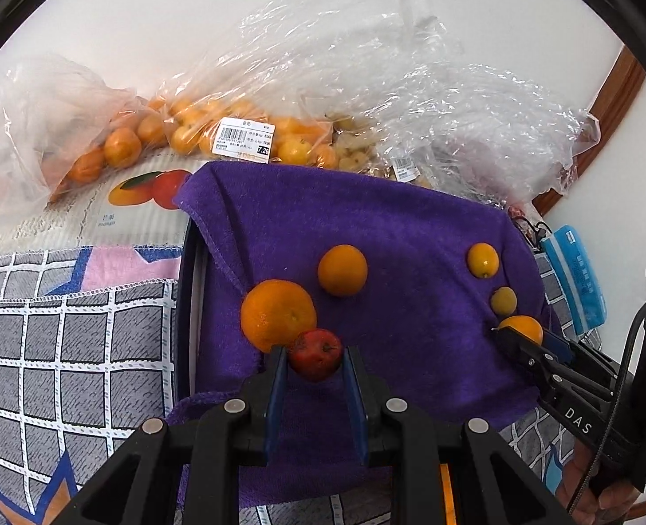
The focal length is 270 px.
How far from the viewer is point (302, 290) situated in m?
0.143

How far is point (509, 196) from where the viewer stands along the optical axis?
28.4 cm

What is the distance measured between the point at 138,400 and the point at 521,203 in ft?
1.594

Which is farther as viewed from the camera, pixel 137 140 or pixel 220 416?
pixel 137 140

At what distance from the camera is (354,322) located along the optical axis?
0.575 ft

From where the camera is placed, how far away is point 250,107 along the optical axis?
8.61 inches

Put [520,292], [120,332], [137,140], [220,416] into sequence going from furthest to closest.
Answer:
[520,292] > [137,140] > [120,332] > [220,416]

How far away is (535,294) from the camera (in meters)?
0.226

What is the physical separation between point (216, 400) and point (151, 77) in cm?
33.0

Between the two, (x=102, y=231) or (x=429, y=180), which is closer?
(x=102, y=231)

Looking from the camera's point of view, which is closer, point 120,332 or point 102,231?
point 120,332

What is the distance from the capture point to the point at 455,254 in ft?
0.806

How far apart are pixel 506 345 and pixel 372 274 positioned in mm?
118

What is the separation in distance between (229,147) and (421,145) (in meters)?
0.179

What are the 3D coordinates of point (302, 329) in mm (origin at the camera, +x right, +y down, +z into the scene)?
(-10, 34, 135)

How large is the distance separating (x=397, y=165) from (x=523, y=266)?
0.178 meters

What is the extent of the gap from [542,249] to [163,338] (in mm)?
476

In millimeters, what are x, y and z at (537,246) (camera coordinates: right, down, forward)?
(338, -34, 332)

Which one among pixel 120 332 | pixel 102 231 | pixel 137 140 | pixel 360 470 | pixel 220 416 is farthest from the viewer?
pixel 137 140

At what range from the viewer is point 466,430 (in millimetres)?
58

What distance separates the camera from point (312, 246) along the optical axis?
0.199m

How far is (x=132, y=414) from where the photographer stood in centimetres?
10.2

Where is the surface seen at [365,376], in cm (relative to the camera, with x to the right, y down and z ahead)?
(1.5, 3.9, 8.8)
